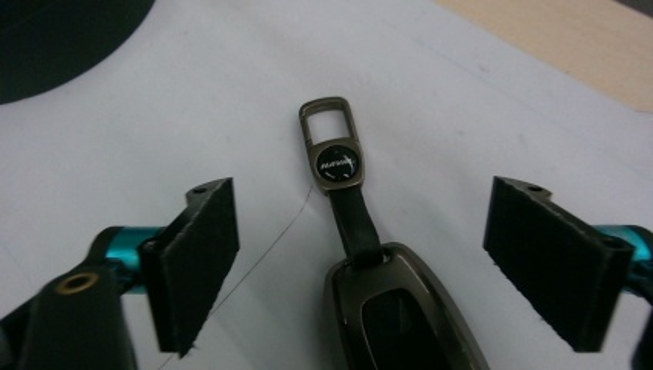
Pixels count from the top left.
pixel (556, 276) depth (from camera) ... 6.9 centimeters
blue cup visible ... no
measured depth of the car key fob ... 9.8 centimeters
